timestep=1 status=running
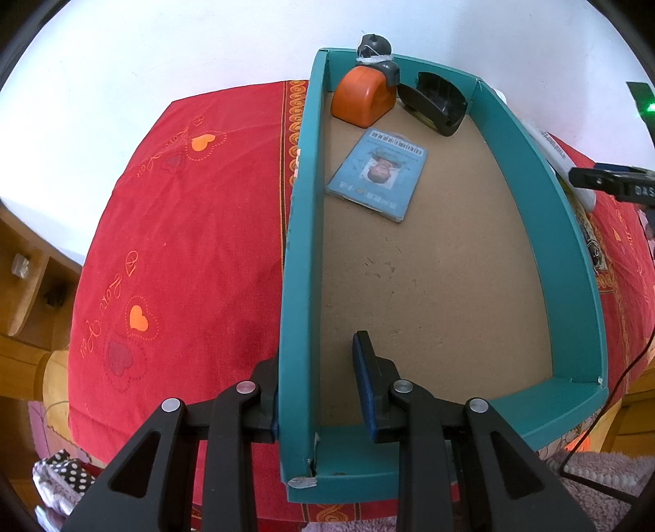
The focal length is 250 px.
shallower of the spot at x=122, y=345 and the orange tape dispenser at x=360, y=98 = The spot at x=122, y=345.
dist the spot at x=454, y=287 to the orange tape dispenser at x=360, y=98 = 0.16 m.
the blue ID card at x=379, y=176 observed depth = 0.17 m.
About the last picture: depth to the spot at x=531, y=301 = 0.14 m.
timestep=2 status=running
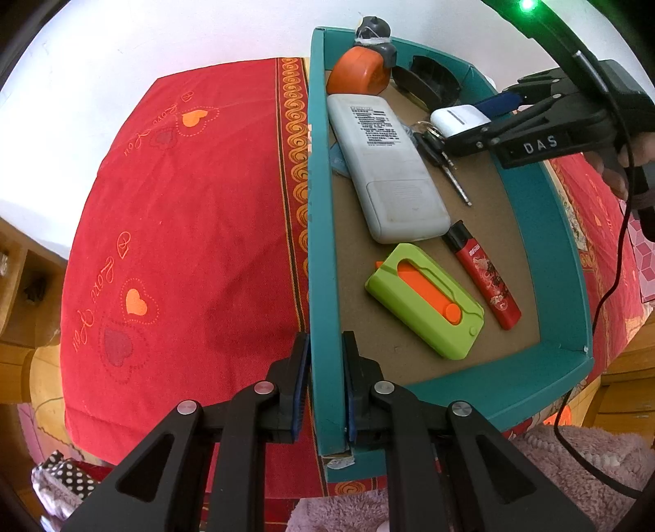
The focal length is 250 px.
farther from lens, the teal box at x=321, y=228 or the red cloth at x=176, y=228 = The red cloth.
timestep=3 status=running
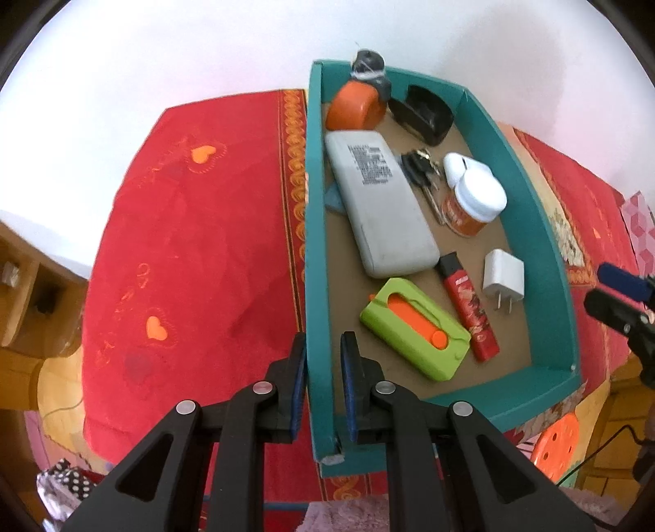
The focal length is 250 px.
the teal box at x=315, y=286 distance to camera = 0.11 m.
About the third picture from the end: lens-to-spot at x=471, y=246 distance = 0.15 m.
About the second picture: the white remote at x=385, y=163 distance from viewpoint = 0.14 m.
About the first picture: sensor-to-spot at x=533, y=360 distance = 0.12 m.
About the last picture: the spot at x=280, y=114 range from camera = 0.23 m.
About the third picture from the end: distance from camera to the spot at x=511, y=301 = 0.14 m.
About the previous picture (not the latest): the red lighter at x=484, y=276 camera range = 0.14 m.
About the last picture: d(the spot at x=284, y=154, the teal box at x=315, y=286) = 0.15 m.
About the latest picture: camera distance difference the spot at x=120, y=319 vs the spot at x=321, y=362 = 0.05 m.
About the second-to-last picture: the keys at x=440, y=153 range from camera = 0.17 m.
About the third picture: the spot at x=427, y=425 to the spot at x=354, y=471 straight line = 0.04 m.
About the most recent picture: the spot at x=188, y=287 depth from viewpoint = 0.16 m.
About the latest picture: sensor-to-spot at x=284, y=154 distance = 0.20 m.
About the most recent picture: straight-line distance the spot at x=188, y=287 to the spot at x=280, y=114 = 0.20 m.
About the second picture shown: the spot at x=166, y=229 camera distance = 0.14 m.
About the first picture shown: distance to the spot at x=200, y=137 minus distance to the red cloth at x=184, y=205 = 0.03 m.
